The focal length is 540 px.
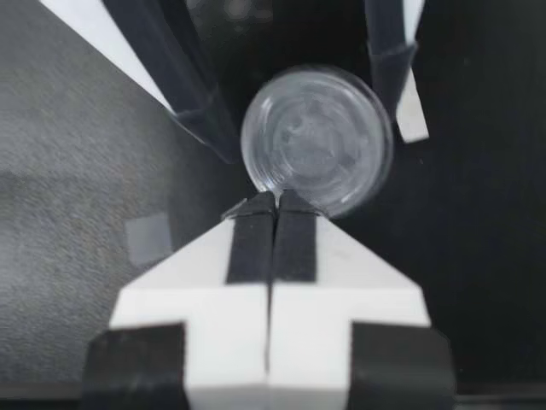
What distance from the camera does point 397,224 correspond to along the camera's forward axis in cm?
18.7

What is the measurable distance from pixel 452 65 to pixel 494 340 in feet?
0.309

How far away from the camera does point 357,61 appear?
0.200 m

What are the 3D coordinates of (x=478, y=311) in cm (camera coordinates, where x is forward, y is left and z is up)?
(17.6, -6.7, -3.2)

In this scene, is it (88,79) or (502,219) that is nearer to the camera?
(502,219)

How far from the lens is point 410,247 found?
185 millimetres

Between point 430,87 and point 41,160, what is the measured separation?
16.4 cm

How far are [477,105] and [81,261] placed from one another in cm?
16.3

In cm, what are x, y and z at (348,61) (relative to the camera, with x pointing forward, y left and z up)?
(20.1, -2.9, 5.6)

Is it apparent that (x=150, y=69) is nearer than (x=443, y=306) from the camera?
Yes

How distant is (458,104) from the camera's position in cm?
18.8

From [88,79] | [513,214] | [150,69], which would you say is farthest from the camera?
[88,79]

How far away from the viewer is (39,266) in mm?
229

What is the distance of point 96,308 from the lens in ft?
0.714

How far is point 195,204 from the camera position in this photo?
0.693 feet

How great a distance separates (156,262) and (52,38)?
117mm

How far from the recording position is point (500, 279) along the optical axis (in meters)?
0.175
